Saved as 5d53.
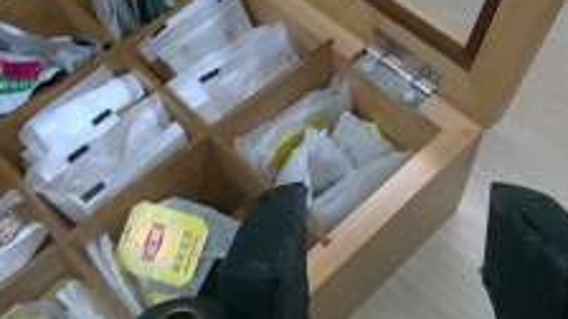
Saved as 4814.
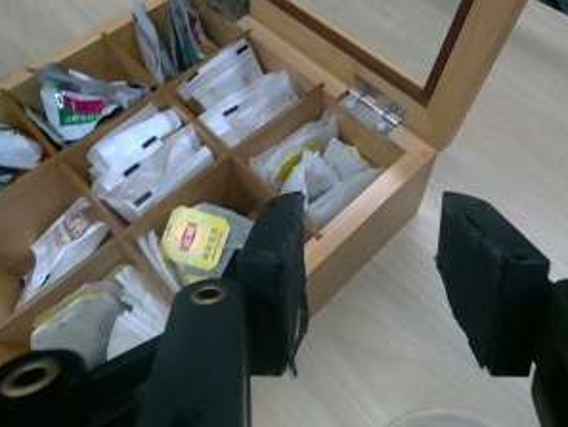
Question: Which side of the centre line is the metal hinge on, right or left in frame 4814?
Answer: right

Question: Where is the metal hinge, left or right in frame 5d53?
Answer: right

